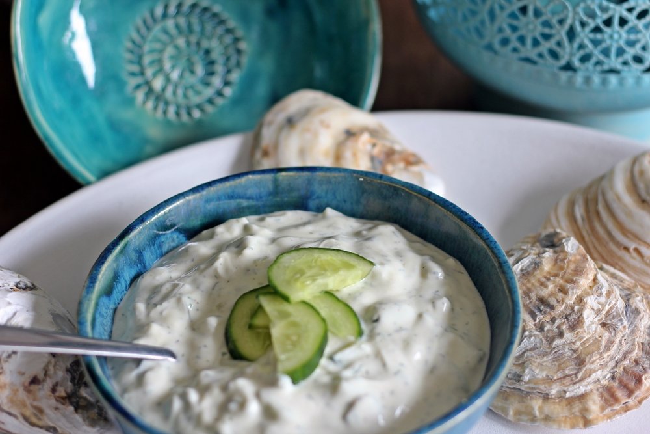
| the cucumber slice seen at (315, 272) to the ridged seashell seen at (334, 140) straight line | 11.4 centimetres |
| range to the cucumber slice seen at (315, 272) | 33.7 centimetres |
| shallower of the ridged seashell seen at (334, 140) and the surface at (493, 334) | the surface at (493, 334) |
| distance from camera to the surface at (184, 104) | 51.6 centimetres |
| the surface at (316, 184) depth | 38.9 centimetres |
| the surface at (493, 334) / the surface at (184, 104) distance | 22.6 centimetres |
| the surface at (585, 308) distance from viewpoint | 36.8 centimetres |
